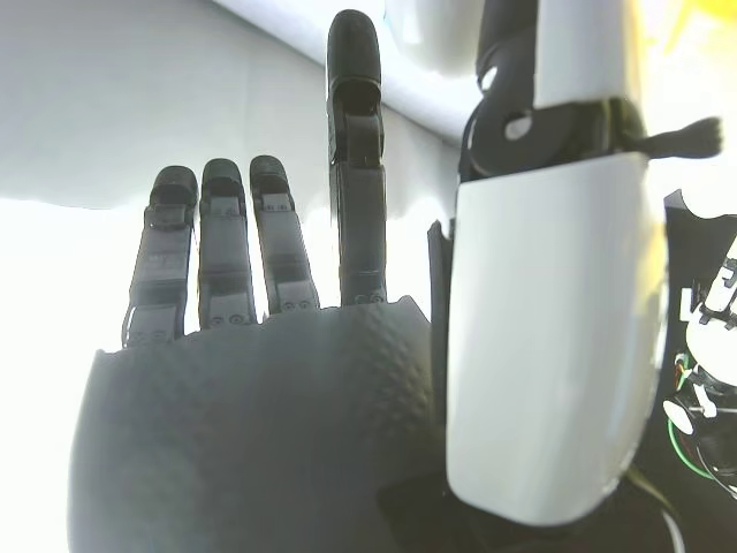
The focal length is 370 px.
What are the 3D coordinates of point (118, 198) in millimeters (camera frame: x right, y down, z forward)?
(-162, -63, 229)

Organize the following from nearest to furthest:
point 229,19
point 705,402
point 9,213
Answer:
1. point 9,213
2. point 229,19
3. point 705,402

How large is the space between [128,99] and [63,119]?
40 millimetres

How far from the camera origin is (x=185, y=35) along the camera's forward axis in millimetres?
243

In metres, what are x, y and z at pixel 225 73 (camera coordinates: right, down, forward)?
(-0.108, -0.166, 0.265)

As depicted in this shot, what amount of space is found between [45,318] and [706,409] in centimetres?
69.5

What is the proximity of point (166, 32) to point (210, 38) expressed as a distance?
0.031 meters

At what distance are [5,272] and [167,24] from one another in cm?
18.7

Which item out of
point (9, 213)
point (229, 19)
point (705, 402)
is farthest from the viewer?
point (705, 402)

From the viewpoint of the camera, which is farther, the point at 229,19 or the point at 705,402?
the point at 705,402

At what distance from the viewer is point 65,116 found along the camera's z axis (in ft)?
0.662

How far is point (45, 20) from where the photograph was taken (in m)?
0.188

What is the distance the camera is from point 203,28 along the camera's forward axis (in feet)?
0.819

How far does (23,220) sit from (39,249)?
1.8 cm

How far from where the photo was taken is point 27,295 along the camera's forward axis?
201mm

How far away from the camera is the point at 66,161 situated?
20.6 cm

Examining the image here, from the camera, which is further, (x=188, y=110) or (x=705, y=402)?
(x=705, y=402)

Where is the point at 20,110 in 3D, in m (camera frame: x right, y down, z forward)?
(-0.191, -0.102, 0.185)

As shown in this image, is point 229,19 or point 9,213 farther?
point 229,19

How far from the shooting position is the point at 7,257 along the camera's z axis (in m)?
0.192

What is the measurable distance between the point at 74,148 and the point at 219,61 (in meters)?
0.119

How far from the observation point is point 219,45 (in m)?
0.259

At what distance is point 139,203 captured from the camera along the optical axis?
0.782 feet
